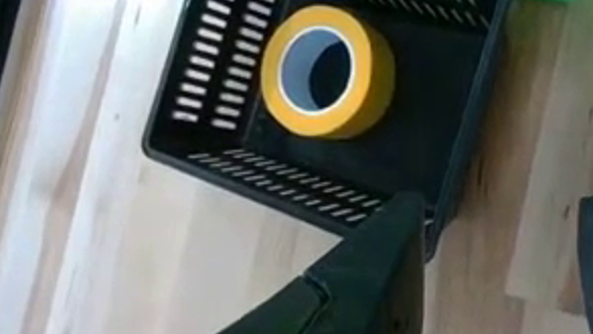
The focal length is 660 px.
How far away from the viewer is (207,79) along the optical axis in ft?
1.110

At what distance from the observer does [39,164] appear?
0.455 m

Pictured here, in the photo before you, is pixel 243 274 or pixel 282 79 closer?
pixel 282 79

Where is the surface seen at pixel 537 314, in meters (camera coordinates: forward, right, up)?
(0.270, 0.102, -0.064)

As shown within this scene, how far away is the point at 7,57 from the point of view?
1.588 ft

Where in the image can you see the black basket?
[456, 126]

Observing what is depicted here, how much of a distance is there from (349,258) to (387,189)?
232 mm

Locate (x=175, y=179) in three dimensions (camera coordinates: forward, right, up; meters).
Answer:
(0.392, -0.065, -0.006)

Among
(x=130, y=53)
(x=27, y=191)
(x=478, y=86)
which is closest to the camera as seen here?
(x=478, y=86)

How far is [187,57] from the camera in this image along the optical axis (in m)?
0.328

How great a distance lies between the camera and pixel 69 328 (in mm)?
426

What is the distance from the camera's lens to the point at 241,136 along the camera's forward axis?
0.357 meters

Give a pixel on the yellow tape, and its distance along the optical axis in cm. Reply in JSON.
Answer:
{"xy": [324, 71], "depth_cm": 33.0}

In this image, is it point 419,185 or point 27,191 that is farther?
point 27,191

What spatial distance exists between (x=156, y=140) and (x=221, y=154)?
3.1 cm

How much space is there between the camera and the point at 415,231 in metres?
0.090

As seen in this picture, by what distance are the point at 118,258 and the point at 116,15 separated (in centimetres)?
14.7

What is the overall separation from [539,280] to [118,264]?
0.245 meters

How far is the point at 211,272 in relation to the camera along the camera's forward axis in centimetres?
37.2
